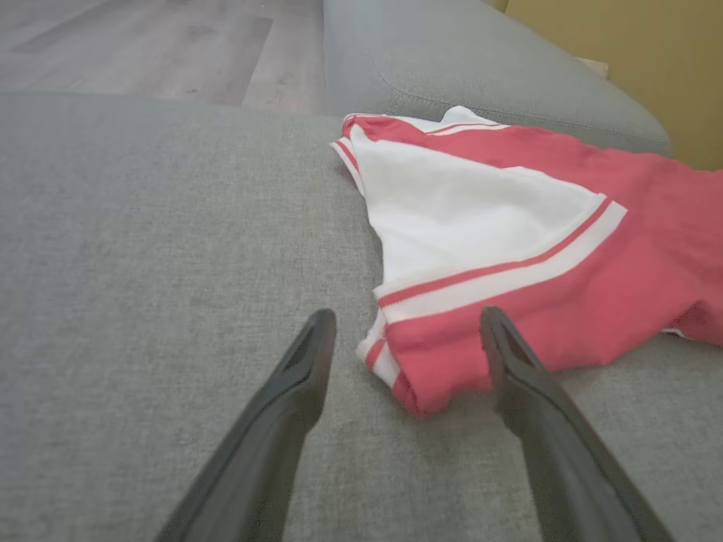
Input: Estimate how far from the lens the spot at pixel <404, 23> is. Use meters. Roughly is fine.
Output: 0.68 m
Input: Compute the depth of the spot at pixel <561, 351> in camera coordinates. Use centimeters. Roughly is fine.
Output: 13 cm
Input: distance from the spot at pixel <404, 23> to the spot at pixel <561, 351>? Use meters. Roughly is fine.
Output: 0.73 m
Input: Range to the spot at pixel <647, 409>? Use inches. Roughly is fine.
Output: 5 in
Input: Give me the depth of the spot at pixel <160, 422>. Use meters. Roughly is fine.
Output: 0.11 m
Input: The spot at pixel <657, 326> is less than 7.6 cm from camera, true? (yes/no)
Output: No
